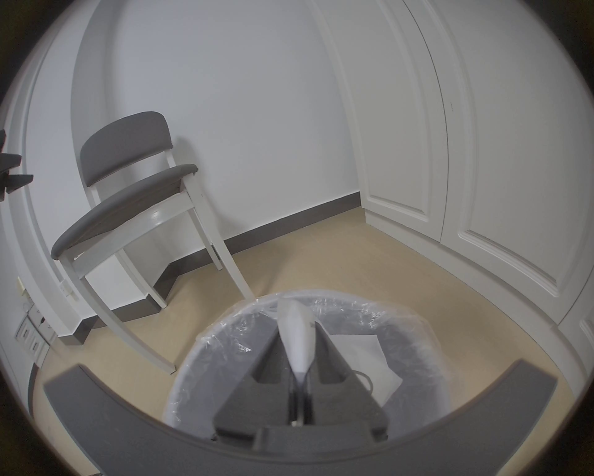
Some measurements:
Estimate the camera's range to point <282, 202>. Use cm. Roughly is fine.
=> 81 cm
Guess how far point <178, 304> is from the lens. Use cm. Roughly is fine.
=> 57 cm
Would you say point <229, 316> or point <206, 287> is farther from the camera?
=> point <206, 287>
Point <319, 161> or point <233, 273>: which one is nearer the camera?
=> point <233, 273>
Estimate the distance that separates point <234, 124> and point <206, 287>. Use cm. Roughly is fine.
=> 74 cm
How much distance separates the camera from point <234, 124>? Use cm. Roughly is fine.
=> 60 cm
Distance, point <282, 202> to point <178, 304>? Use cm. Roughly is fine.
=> 69 cm
